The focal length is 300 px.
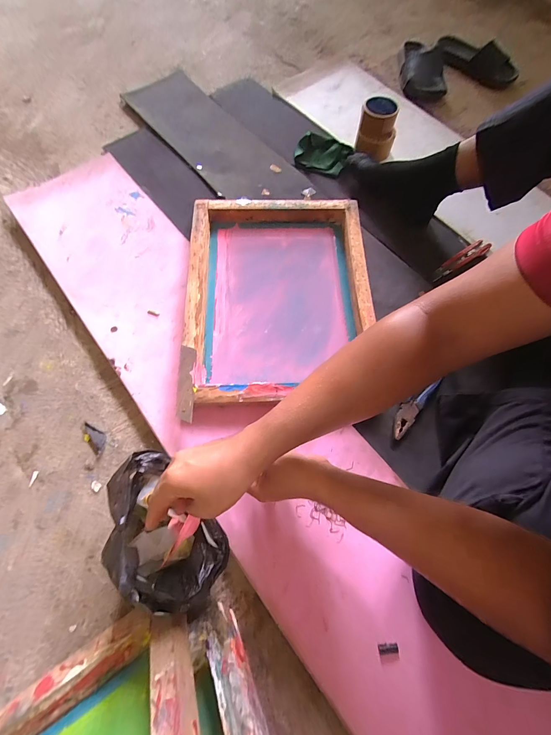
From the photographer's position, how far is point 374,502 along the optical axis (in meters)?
0.34

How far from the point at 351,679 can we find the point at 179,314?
62.1 centimetres

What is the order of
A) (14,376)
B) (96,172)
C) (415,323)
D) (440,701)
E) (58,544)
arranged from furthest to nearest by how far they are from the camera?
(96,172) > (14,376) > (58,544) > (440,701) > (415,323)

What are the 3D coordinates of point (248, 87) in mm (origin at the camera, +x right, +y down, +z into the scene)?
(-75, -778, 836)

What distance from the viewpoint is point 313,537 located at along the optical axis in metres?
0.46

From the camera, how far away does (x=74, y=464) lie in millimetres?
502

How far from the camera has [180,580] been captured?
355 mm

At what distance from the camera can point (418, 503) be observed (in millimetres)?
342

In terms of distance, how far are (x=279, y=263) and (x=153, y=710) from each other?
66.8 cm

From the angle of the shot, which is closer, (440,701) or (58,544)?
(440,701)

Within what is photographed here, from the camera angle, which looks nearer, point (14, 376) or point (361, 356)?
point (361, 356)

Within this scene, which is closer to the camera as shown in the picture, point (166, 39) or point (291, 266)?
point (291, 266)

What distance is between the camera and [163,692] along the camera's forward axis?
0.31 m

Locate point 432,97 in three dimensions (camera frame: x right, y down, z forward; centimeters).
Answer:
(43.2, -74.3, 82.6)

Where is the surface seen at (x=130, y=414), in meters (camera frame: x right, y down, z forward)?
(-0.258, 0.083, 0.536)

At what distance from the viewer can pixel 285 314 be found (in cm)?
60.4

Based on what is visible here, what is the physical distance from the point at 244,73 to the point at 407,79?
521 mm

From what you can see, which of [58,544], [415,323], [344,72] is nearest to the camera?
[415,323]

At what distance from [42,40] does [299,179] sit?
1.01m

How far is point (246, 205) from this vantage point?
0.65 metres

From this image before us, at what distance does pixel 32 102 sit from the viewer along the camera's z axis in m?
0.84

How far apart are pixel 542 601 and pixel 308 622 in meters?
0.29

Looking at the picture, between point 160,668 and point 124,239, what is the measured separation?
2.382ft
